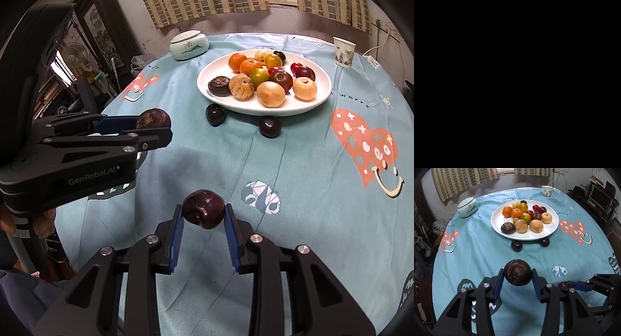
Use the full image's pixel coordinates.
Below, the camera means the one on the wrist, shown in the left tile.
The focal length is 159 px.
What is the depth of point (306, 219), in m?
0.139
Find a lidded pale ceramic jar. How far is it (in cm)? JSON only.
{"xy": [189, 45], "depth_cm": 38.7}
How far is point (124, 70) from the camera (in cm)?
125.1
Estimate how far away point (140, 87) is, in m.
0.408
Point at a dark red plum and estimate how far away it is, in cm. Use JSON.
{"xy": [203, 208], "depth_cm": 11.5}
